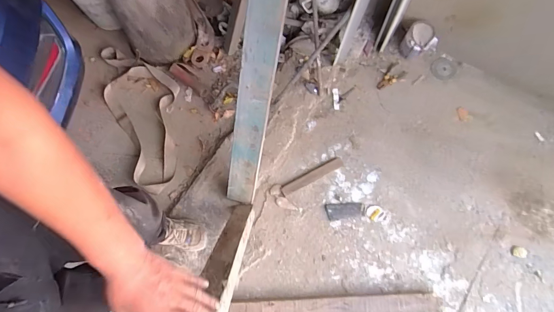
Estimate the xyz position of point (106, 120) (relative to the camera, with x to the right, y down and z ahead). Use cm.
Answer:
(-73.0, -15.4, 137.1)

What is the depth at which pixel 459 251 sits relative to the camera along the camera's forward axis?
118.4cm

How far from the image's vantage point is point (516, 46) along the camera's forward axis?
1205 mm

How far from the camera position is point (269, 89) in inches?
37.36

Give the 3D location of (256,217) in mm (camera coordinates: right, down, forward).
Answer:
(-78, 233, 1212)

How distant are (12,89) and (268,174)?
999 millimetres

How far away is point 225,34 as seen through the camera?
1.47 m

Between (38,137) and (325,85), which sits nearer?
(38,137)

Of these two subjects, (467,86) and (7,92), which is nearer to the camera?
(7,92)

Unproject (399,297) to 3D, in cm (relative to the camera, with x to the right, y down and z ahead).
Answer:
(42.2, 48.5, 109.8)

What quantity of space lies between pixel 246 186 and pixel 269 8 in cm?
60.8

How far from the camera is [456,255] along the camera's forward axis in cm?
118.2

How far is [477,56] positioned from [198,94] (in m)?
1.17

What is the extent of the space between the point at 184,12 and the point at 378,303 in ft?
4.36

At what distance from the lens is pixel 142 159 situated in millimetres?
1303

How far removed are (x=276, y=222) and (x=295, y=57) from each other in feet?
2.33

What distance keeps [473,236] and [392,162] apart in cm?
39.4

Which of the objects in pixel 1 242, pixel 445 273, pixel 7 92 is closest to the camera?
pixel 7 92

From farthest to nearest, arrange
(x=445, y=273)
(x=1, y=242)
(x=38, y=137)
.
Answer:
(x=445, y=273) → (x=1, y=242) → (x=38, y=137)

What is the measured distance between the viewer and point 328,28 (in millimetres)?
1366

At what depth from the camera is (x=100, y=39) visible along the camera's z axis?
1493 millimetres

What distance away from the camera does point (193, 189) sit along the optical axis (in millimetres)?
1245

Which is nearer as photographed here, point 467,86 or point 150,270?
point 150,270
